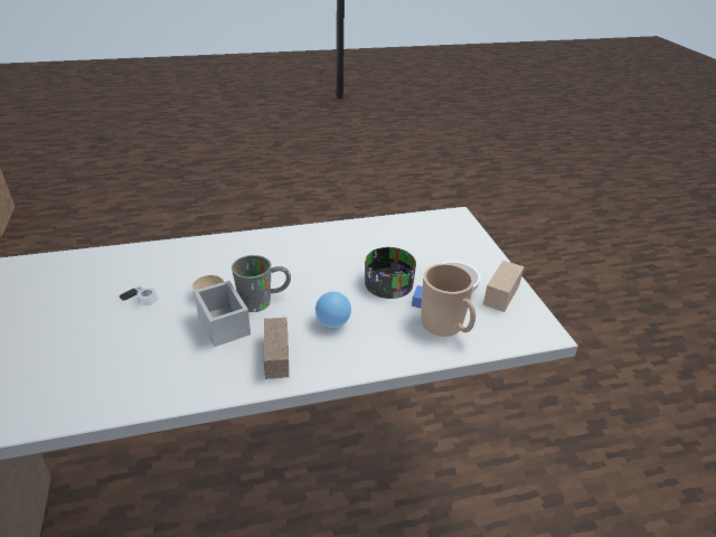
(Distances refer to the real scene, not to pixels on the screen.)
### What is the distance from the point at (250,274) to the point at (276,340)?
about 7.6 inches

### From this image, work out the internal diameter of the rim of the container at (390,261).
about 3.9 inches

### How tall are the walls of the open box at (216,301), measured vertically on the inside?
about 2.1 inches

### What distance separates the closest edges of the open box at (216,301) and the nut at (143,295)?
about 3.8 inches

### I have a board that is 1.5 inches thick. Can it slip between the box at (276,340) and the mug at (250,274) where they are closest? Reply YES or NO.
YES

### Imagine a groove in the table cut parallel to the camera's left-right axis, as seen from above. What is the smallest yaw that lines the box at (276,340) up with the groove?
about 83°

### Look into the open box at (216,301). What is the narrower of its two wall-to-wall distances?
about 2.2 inches

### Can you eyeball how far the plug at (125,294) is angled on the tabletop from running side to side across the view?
about 49°

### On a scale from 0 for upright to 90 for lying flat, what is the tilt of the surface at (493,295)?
about 0°

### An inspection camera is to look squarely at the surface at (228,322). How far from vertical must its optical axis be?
about 89°

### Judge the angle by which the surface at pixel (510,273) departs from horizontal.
about 1°

